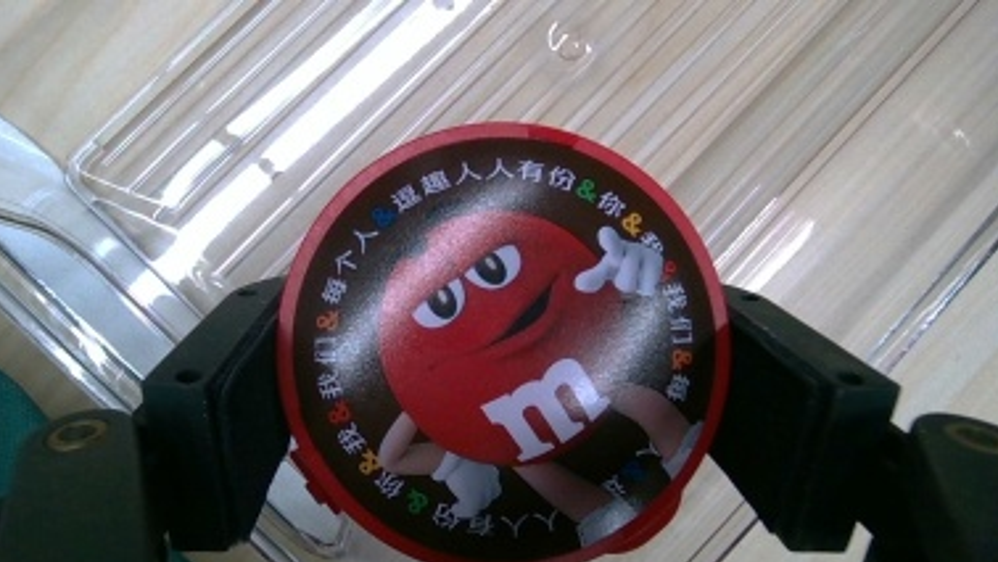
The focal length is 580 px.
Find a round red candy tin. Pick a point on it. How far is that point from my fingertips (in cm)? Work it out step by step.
Where the fingertips would meet: at (505, 327), depth: about 11.2 cm
Round red candy tin: at (505, 346), depth: about 8.2 cm
Ahead = object depth - fingertip depth = 8.2 - 11.2 = -3.0 cm
Right of the fingertips: about -0.3 cm
Down from the fingertips: about 0.2 cm
Straight-line distance = sqrt(ahead^2 + right^2 + down^2) = sqrt((-3.0)^2 + (-0.3)^2 + 0.2^2) = 3.0 cm
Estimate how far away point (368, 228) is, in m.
0.082
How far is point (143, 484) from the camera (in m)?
0.062
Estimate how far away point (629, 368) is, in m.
0.082
